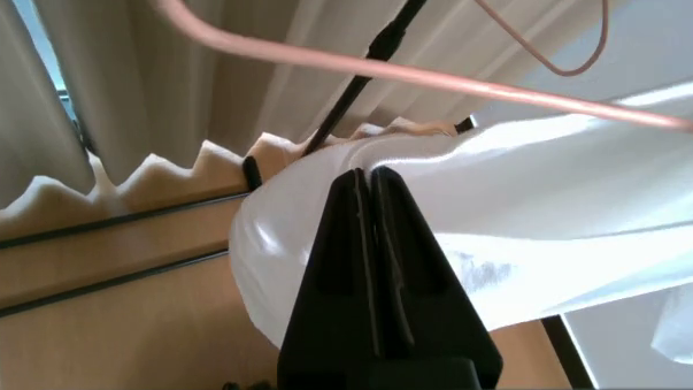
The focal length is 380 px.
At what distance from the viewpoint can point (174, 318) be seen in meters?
0.995

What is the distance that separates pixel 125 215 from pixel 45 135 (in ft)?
1.133

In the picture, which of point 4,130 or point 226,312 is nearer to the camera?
point 4,130

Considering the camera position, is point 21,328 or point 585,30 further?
point 585,30

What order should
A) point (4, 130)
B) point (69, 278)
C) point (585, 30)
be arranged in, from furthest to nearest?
point (585, 30) → point (69, 278) → point (4, 130)

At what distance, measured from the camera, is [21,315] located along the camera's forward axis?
0.874m

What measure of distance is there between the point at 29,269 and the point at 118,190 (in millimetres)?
289

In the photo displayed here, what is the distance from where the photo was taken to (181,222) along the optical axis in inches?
43.66

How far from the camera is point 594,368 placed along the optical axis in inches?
52.96

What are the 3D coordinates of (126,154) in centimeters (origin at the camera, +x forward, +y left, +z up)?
(97.6, 58.2, 10.7)

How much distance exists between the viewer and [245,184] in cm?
123.2

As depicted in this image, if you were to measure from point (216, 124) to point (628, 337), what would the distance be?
1471 millimetres

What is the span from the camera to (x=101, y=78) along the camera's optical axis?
2.233 ft

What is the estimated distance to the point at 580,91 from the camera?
1259mm

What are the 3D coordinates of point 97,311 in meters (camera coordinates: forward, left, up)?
(0.935, 0.638, -0.297)

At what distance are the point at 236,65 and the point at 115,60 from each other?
245 mm

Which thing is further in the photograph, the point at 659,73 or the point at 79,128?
the point at 659,73

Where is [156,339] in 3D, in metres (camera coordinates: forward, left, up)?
(0.958, 0.495, -0.378)

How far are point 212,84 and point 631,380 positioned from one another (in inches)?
62.33

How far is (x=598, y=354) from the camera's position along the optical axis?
1325 millimetres

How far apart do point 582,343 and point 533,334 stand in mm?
159

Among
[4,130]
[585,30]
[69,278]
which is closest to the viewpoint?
[4,130]

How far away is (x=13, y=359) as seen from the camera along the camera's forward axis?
832 millimetres
